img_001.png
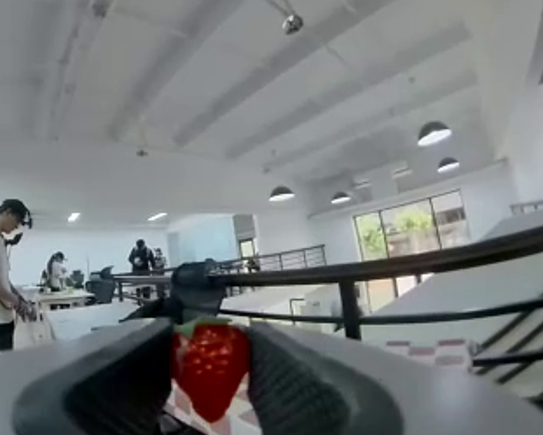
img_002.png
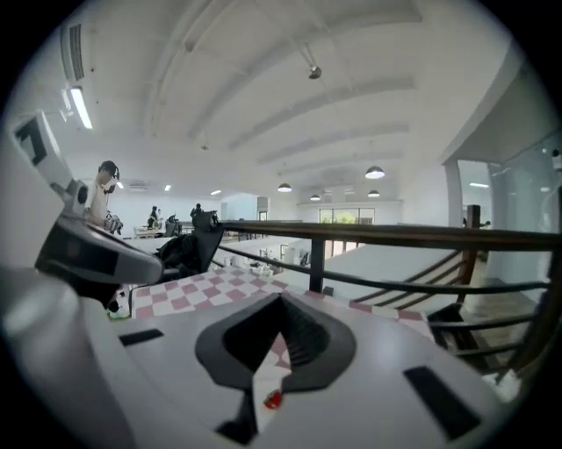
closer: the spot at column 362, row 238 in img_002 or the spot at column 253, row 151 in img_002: The spot at column 362, row 238 in img_002.
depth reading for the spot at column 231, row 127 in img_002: 8.8 ft.
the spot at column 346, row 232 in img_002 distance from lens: 1.6 ft.
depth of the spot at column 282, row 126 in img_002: 9.2 ft.
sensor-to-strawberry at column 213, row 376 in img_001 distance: 0.3 ft.
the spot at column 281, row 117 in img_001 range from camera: 14.4 ft.
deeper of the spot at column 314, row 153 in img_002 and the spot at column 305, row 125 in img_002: The spot at column 314, row 153 in img_002.
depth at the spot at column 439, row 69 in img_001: 11.6 ft.
